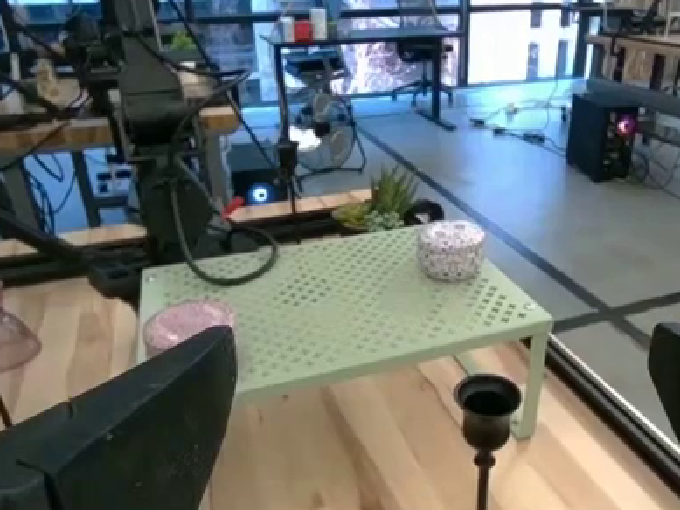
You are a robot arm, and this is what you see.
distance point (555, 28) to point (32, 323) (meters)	4.71
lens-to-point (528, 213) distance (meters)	3.09
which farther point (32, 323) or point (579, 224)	point (579, 224)
